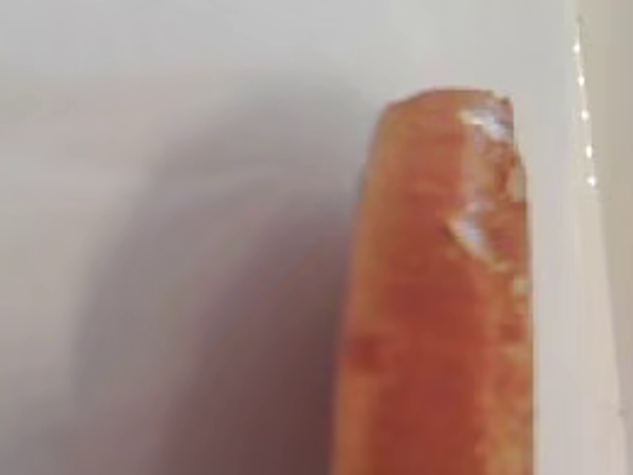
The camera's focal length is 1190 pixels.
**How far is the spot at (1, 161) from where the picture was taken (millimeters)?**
139 mm

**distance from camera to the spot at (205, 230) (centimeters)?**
15.7 cm

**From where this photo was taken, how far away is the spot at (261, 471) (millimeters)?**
164 mm

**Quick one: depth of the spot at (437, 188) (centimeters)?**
10.5 cm

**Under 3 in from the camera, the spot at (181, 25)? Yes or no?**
no

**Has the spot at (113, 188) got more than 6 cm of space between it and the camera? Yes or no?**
yes

